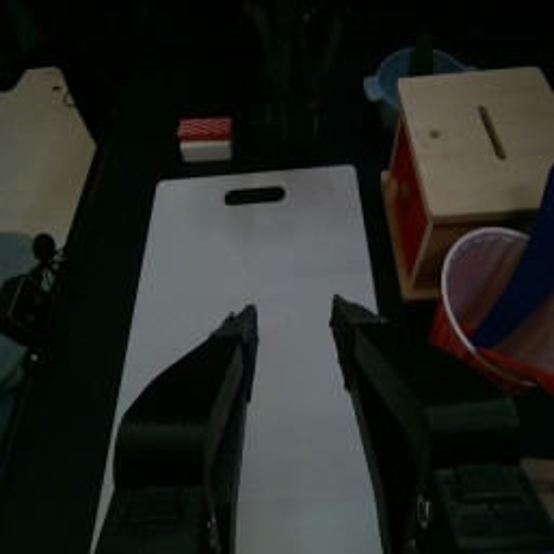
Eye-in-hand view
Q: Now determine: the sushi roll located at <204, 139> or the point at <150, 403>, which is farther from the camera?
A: sushi roll located at <204, 139>
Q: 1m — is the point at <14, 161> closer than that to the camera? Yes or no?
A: no
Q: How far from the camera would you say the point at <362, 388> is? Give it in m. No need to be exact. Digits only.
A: 0.12
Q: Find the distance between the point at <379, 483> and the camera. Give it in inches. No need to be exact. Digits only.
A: 4
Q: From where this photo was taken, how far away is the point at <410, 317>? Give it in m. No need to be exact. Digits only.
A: 0.35
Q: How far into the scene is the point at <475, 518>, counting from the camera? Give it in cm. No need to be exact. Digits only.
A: 6
